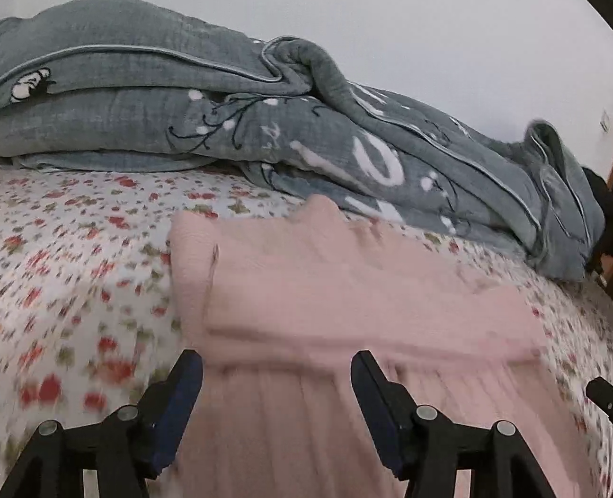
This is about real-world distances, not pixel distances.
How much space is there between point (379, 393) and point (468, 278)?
340 mm

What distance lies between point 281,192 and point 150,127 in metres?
0.204

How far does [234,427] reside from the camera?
0.120m

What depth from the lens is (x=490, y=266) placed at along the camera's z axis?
0.431 meters

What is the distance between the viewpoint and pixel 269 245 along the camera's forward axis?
0.274m

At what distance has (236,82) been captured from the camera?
344 mm

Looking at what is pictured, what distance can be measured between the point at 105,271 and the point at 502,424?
0.815 ft

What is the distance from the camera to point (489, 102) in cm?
68.3

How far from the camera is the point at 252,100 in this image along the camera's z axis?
1.144 ft

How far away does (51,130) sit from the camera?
261 mm

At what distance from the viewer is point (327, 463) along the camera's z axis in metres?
0.119

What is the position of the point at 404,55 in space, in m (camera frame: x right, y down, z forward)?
(0.264, -0.509, 0.607)

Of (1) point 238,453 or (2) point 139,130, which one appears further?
(2) point 139,130

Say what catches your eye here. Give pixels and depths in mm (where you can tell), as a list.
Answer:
- pink knit garment (352, 293): 211 mm
- floral bed sheet (22, 283)
- bulky grey quilt (186, 109): 321 mm

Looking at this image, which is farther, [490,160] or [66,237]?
[490,160]

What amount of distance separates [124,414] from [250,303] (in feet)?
0.387

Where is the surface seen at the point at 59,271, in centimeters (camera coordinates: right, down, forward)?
(-19.0, 1.2, 16.6)

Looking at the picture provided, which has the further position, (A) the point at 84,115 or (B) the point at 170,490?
(A) the point at 84,115
